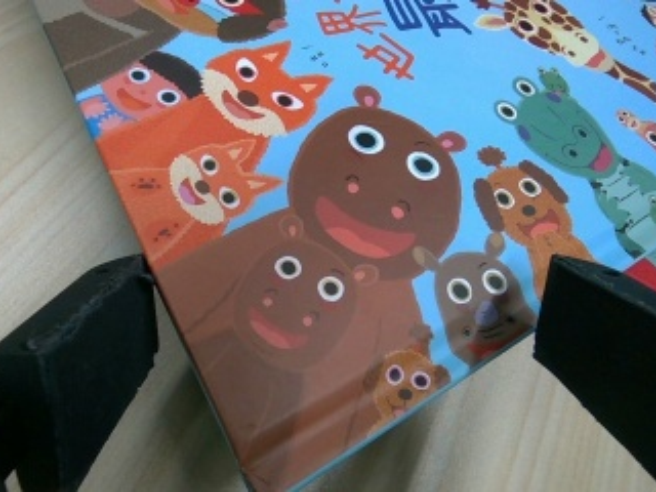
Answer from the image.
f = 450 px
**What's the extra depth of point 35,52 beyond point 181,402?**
3.3 centimeters

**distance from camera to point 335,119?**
10.7 centimeters

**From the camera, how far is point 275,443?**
7.5 centimeters

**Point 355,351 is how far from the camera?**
8.4 centimeters

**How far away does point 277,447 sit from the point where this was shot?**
7.5 centimeters

